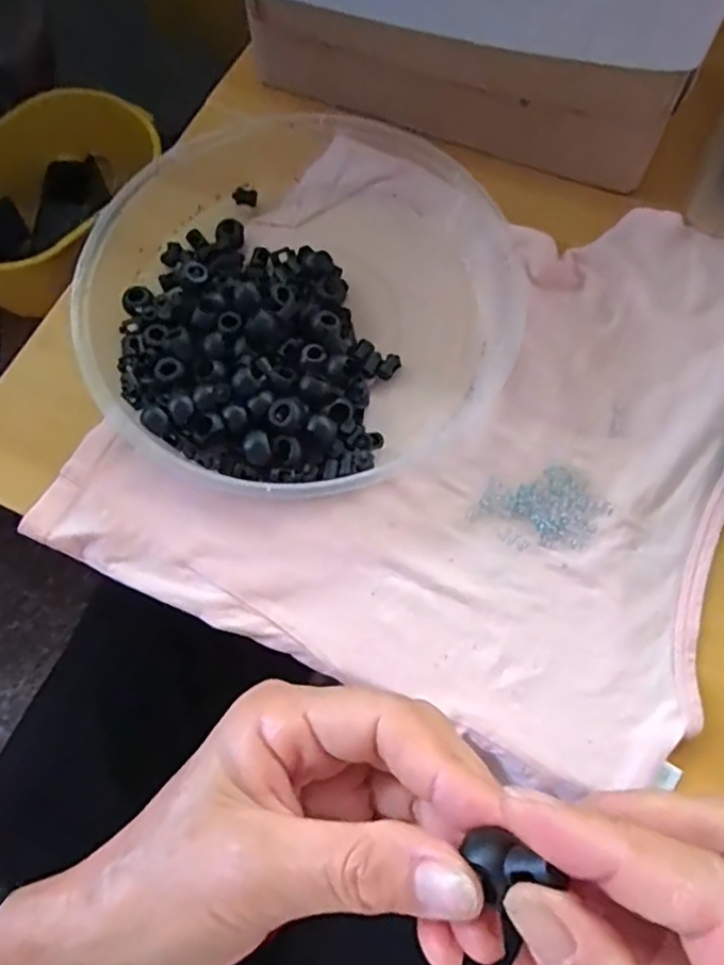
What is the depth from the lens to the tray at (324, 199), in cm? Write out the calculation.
Edge pixels: (70, 304), (524, 304)
Real size parallel to the image plane ≈ 25.6 cm
Size in pixels = 524 - 70 = 454 px
Focal length ≈ 640 px
Depth = focal length · real size / size in pixels = 640 · 25.6 / 454 = 36.1 cm
